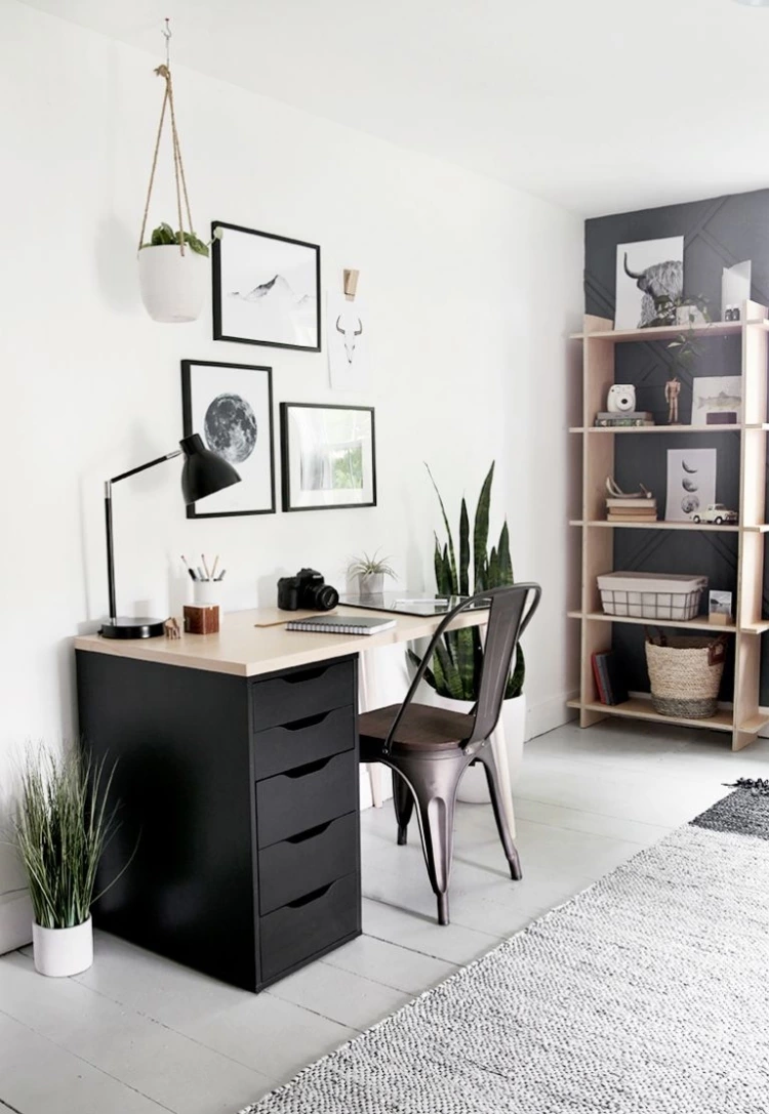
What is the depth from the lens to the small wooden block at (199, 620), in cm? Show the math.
Edges: (183, 620), (220, 620)
Actual size parallel to the image plane ≈ 9.8 cm
Size in the image = 220 - 183 = 37 px
Focal length ≈ 1030 px
Depth = focal length · actual size / size in the image = 1030 · 9.8 / 37 = 272.8 cm
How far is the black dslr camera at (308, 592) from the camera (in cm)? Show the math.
Edges: (277, 593), (338, 593)
Actual size parallel to the image plane ≈ 18.9 cm
Size in the image = 338 - 277 = 61 px
Depth = focal length · actual size / size in the image = 1030 · 18.9 / 61 = 319.1 cm
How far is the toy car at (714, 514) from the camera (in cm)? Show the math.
Edges: (692, 514), (737, 516)
Actual size parallel to the image plane ≈ 19.6 cm
Size in the image = √((737 - 692)² + (516 - 514)²) = 45 px
Depth = focal length · actual size / size in the image = 1030 · 19.6 / 45 = 448.6 cm
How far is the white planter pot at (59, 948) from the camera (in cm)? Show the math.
Edges: (32, 948), (93, 948)
Actual size parallel to the image plane ≈ 14.7 cm
Size in the image = 93 - 32 = 61 px
Depth = focal length · actual size / size in the image = 1030 · 14.7 / 61 = 248.2 cm
